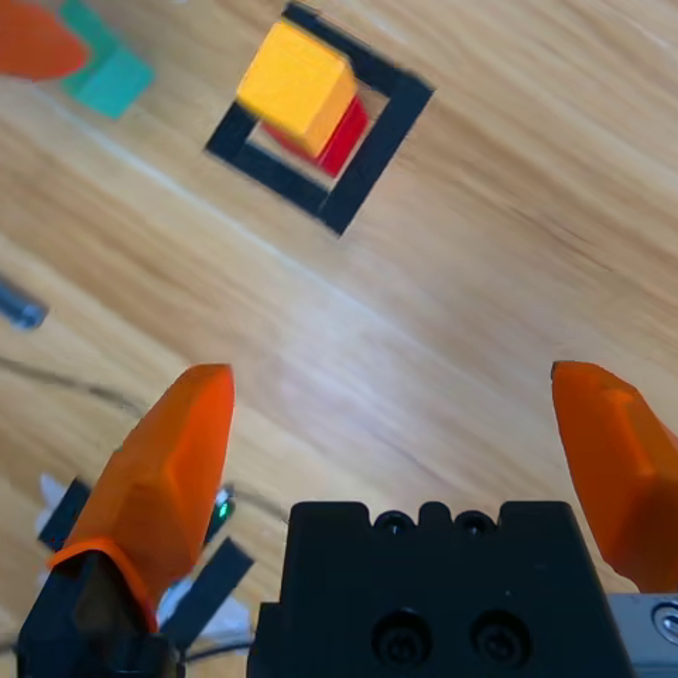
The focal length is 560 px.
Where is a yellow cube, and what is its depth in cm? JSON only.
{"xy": [297, 85], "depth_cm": 25.3}
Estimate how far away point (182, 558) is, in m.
0.106
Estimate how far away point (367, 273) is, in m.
0.336
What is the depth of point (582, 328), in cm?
32.5
